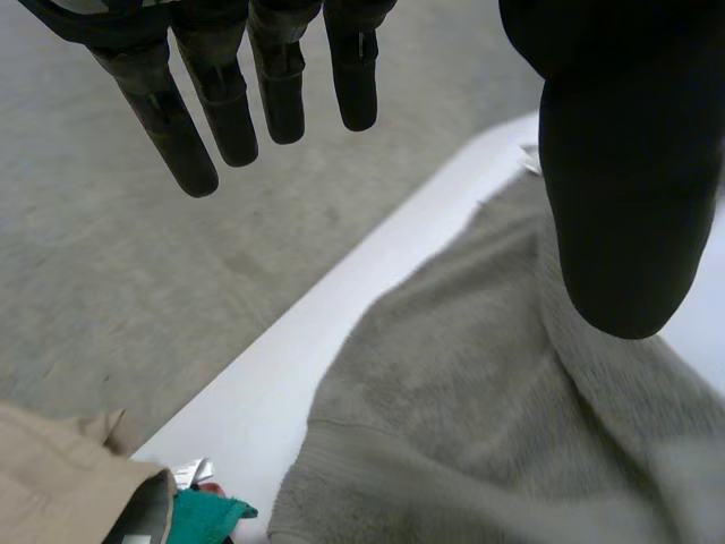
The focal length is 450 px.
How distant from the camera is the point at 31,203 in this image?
1.759 feet

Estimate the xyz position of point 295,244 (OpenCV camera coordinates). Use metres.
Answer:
(-0.113, -0.052, 0.738)

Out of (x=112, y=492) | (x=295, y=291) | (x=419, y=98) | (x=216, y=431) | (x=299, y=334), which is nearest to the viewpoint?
(x=112, y=492)

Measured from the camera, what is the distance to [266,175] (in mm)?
712

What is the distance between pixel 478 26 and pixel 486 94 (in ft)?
0.51

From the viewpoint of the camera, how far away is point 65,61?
560 mm

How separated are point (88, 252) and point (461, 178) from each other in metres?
0.59

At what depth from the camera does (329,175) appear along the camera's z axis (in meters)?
0.78

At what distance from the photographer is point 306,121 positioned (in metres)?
0.76

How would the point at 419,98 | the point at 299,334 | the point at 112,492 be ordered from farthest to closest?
the point at 419,98
the point at 299,334
the point at 112,492

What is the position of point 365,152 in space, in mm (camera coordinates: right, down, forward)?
(3, -229, 826)

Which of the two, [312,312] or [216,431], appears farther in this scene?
[312,312]

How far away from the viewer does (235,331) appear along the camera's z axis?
2.220ft

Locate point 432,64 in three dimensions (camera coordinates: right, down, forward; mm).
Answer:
(144, -446, 930)

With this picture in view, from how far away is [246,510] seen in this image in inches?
10.97

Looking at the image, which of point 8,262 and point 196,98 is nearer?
point 8,262

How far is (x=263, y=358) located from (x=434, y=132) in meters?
0.60

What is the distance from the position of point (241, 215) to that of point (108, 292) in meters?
0.21

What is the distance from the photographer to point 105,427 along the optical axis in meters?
0.42

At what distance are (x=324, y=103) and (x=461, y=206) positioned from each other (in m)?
0.31

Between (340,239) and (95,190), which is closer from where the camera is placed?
(95,190)

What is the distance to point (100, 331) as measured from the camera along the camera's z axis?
0.57 m

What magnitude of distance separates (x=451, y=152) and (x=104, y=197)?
67.0 cm
